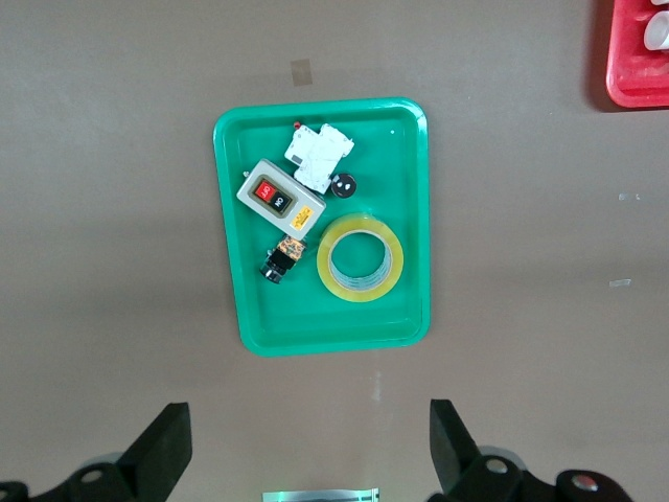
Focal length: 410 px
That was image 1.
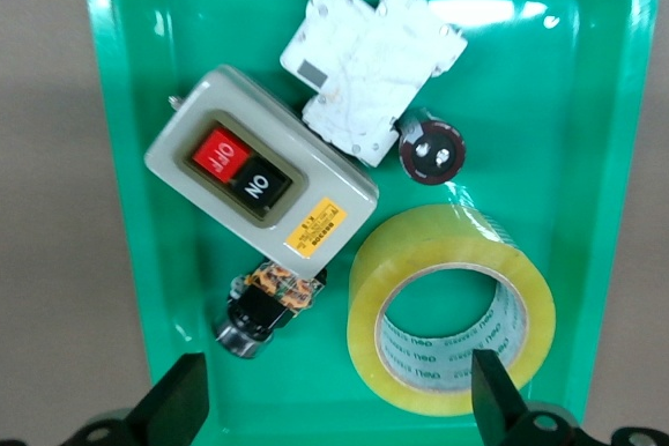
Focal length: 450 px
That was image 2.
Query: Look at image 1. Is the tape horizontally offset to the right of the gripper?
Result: yes
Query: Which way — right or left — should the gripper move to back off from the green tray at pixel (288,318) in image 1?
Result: right
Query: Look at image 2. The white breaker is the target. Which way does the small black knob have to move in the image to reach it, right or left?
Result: right
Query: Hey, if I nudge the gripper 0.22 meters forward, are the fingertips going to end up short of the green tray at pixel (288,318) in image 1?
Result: yes
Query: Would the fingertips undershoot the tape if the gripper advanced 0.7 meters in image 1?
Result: no
